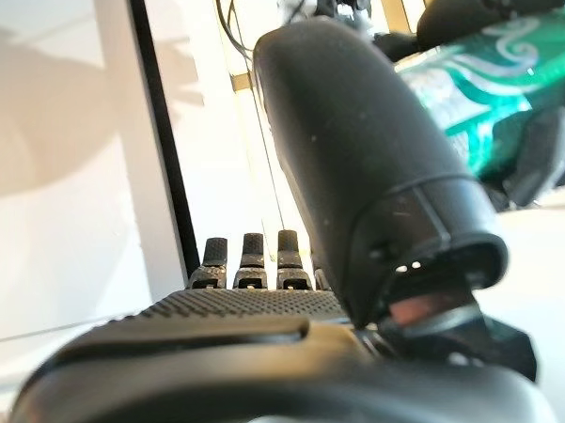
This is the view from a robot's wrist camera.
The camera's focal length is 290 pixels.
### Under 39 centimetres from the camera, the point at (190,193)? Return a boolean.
true

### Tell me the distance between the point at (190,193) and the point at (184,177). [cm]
roughly 1.8 centimetres

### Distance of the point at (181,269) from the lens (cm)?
roughly 30.9 centimetres

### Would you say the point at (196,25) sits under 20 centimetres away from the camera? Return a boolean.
false

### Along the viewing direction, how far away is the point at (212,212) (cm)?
roughly 30.4 centimetres

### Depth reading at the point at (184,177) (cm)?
roughly 30.4 centimetres

